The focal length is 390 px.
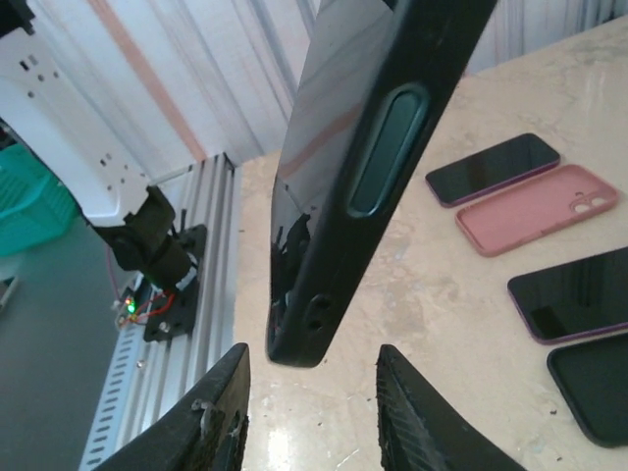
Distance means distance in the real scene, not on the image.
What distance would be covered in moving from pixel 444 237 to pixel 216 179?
447 mm

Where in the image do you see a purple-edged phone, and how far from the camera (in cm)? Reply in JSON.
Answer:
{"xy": [575, 293], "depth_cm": 34.1}

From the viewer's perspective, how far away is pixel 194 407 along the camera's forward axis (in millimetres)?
69

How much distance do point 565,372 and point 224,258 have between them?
424 mm

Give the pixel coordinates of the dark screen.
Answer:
(325, 129)

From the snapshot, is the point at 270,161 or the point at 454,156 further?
the point at 270,161

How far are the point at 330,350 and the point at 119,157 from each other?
12.35 inches

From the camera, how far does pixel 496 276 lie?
38.7cm

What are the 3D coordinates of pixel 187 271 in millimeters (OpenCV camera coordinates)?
(-172, 53, 535)

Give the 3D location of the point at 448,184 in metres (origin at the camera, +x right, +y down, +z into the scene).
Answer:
(0.173, -0.061, 0.487)

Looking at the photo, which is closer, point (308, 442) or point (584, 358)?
point (584, 358)

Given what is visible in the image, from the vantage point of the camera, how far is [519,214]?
42.2cm

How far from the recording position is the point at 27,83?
1.079ft

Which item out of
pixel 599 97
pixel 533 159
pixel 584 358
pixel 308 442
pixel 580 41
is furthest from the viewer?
pixel 580 41

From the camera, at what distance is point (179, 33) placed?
631 mm

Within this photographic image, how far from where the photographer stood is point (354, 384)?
1.195 feet

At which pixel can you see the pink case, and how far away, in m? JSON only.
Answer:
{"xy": [534, 221], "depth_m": 0.409}

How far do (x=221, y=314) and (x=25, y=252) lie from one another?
1.876ft

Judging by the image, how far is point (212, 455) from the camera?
0.242 ft

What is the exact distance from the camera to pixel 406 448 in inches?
2.86
